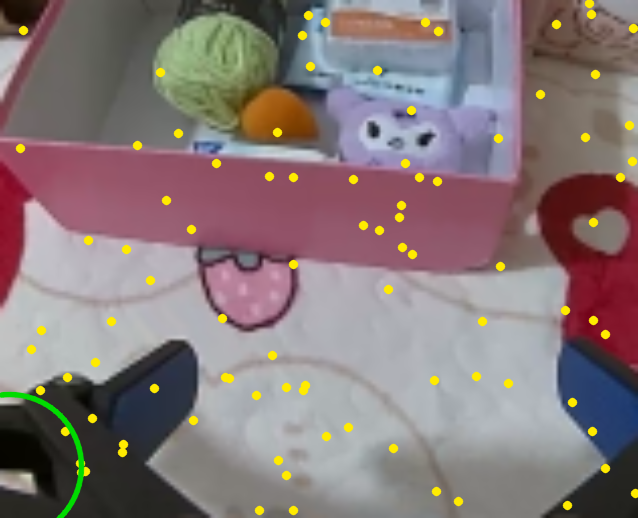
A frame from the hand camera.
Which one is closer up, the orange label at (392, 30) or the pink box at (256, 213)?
That's the pink box.
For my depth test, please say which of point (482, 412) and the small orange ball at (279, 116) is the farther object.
It's the small orange ball at (279, 116).
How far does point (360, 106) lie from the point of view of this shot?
It's about 0.385 m away.
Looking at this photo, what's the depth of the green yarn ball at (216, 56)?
That's 0.367 m.
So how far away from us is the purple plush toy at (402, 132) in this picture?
The depth is 0.368 m.
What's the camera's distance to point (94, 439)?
Depth: 0.075 m.
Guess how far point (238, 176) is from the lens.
Its depth is about 0.297 m.
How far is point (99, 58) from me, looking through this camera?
Depth: 0.411 m.
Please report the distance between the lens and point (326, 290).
Roughly 0.369 m.
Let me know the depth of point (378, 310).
It's roughly 0.361 m from the lens.
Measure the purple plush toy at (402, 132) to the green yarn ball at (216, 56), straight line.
About 0.121 m.
